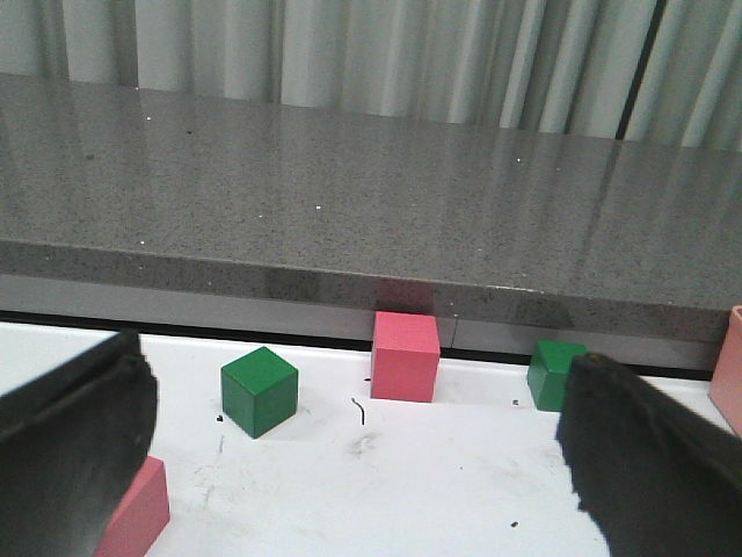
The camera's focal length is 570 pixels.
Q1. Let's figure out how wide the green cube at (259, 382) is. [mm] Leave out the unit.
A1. 72

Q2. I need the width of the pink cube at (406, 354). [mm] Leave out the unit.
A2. 61

